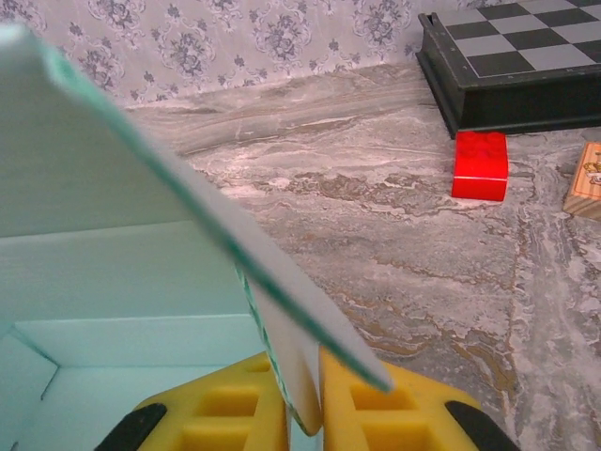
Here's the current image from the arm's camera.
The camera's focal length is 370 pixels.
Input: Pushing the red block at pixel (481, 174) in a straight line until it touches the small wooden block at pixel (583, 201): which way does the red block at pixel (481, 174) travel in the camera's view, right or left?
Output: right
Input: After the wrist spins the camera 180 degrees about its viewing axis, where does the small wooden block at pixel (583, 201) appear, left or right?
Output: left
